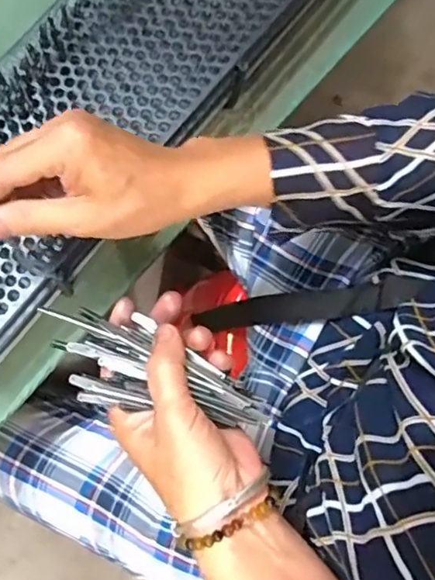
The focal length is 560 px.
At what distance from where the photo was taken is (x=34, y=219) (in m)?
0.304

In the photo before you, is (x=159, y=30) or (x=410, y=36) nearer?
(x=159, y=30)

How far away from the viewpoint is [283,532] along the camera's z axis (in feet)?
1.036

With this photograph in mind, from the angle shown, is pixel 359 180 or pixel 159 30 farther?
pixel 159 30

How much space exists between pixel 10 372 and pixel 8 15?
0.326m

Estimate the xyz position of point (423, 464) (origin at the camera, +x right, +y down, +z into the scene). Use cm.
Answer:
(8.7, 7.5, 26.0)

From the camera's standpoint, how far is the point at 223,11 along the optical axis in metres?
0.438

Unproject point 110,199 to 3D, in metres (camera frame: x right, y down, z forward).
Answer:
(-0.059, -0.049, 0.299)

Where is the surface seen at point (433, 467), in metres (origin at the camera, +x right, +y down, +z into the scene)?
(0.089, 0.075, 0.256)

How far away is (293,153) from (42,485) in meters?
0.368

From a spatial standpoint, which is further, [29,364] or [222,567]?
[29,364]

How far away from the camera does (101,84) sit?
1.359 feet

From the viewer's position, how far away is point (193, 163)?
31.6 centimetres

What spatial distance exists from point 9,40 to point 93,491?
1.368 feet

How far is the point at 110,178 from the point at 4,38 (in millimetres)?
297

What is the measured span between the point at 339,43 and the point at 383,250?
7.56 inches

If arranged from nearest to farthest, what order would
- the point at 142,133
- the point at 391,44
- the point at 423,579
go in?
the point at 423,579 → the point at 142,133 → the point at 391,44

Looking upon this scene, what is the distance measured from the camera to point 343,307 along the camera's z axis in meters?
0.440

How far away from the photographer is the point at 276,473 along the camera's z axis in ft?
1.419

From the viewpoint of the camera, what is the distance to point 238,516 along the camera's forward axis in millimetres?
294

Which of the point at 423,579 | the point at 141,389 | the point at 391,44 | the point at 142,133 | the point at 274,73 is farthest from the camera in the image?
the point at 391,44

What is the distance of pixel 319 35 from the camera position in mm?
518

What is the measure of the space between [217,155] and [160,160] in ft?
0.114
